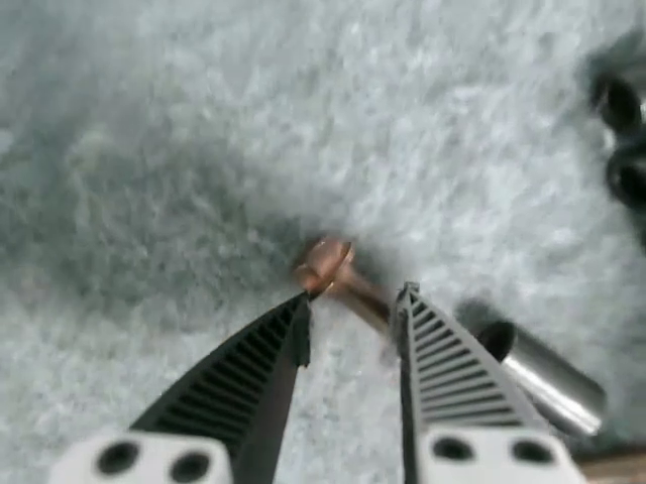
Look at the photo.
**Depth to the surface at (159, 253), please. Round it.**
The z-distance from the camera to the surface at (159, 253) is 13 centimetres.

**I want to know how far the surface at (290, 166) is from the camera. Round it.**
Along the camera's viewing axis, the surface at (290, 166) is 13 centimetres out.

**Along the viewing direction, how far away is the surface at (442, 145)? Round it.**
Looking through the camera, the surface at (442, 145) is about 13 centimetres away.

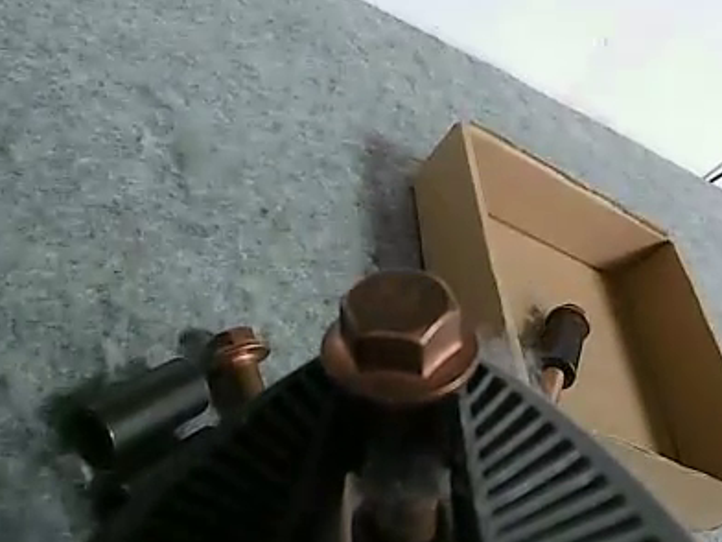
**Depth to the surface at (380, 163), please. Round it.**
The z-distance from the camera to the surface at (380, 163) is 38 centimetres.

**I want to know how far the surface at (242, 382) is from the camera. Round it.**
Along the camera's viewing axis, the surface at (242, 382) is 25 centimetres out.

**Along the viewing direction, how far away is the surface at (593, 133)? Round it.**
Looking through the camera, the surface at (593, 133) is about 56 centimetres away.

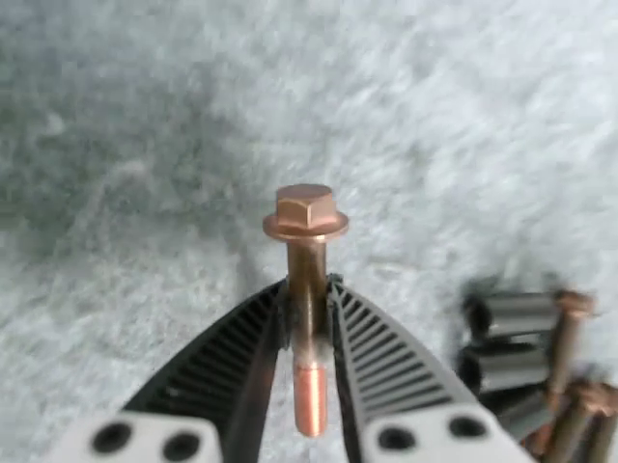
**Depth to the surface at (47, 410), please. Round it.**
The z-distance from the camera to the surface at (47, 410) is 13 centimetres.

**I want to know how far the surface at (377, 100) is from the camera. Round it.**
Along the camera's viewing axis, the surface at (377, 100) is 17 centimetres out.

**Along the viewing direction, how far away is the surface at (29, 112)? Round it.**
Looking through the camera, the surface at (29, 112) is about 13 centimetres away.

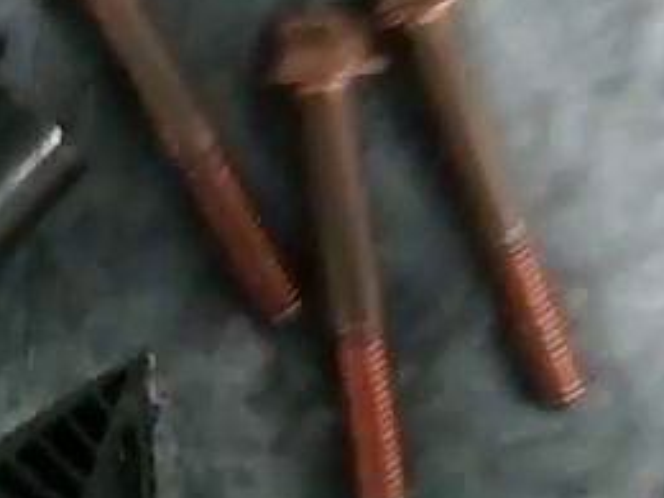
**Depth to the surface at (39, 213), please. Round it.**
The z-distance from the camera to the surface at (39, 213) is 16 centimetres.

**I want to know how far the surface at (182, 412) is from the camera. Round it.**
Along the camera's viewing axis, the surface at (182, 412) is 17 centimetres out.

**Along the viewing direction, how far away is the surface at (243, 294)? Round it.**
Looking through the camera, the surface at (243, 294) is about 18 centimetres away.

